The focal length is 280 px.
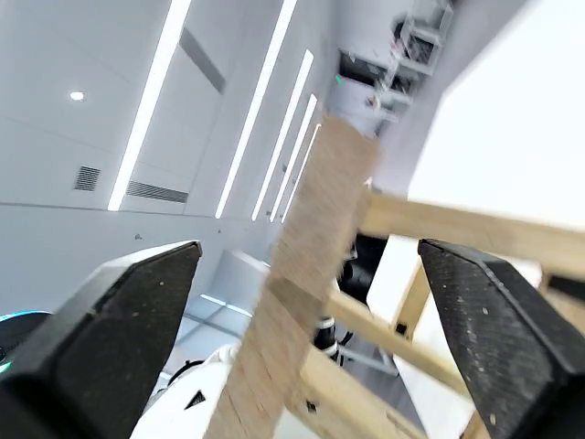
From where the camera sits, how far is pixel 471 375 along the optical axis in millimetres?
69

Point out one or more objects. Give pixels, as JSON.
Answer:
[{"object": "crossbar", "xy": [456, 229]}]

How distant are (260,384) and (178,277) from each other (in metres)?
0.053

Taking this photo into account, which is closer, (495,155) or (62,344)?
(62,344)

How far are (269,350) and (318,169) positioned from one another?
0.225ft

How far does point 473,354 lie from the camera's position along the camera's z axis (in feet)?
0.223

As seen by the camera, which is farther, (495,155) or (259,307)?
(495,155)

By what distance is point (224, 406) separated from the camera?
108 millimetres

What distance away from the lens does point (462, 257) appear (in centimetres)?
7.2

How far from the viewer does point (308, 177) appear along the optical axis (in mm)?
101

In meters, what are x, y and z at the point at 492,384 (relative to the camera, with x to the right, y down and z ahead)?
(0.042, 0.033, 0.062)

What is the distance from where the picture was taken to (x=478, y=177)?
46.0cm

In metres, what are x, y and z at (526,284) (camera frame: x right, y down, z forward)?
(0.049, 0.011, 0.061)

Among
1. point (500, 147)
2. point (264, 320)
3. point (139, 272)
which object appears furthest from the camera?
point (500, 147)

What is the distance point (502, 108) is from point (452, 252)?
20.11 inches

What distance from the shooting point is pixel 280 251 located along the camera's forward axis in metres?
0.103

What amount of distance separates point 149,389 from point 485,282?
0.279 ft

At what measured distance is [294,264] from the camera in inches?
4.04
